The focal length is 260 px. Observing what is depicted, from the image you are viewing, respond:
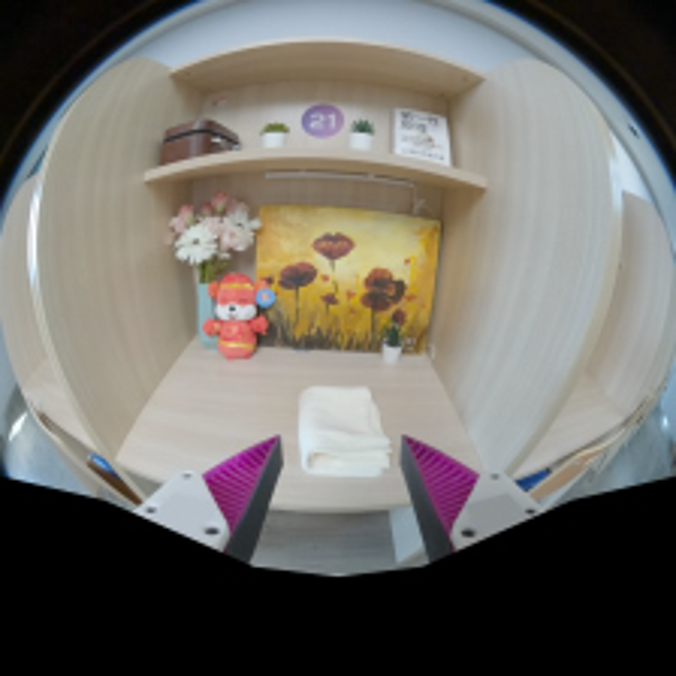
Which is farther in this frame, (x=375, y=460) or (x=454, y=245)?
(x=454, y=245)

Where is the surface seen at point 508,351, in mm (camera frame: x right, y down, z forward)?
(293, 25, 387)

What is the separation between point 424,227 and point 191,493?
725 millimetres

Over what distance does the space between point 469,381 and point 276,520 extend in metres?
0.97

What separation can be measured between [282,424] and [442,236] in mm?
627

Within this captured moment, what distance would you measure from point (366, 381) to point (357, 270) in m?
0.29

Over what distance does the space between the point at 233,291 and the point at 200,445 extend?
378 millimetres

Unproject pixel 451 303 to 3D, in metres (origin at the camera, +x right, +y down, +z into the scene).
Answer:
(0.284, -0.085, 0.622)

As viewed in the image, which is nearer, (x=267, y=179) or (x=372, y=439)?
(x=372, y=439)

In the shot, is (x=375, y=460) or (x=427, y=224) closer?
(x=375, y=460)

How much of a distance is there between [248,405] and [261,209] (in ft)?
1.61

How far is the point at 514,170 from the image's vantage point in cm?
30.7

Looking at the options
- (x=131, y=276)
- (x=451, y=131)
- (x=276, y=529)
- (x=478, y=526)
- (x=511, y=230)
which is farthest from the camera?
(x=276, y=529)

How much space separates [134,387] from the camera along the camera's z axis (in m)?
0.45

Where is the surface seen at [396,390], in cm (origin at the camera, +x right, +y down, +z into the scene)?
(14.0, 12.9, 61.7)

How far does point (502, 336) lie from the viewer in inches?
16.05

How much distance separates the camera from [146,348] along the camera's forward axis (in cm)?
50.2

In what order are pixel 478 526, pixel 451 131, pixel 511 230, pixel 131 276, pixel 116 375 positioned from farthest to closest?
1. pixel 451 131
2. pixel 131 276
3. pixel 116 375
4. pixel 511 230
5. pixel 478 526

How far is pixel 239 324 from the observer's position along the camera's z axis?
0.65m

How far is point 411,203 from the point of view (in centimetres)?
65.5

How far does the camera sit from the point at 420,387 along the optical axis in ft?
2.07

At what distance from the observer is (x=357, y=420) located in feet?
1.58

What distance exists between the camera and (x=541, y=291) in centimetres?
29.9
